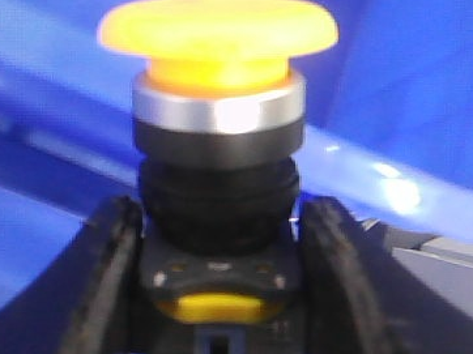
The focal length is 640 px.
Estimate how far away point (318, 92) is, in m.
0.381
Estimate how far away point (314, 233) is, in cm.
11.6
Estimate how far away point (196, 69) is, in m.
0.111
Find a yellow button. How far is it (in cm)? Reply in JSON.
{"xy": [207, 45], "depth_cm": 10.7}
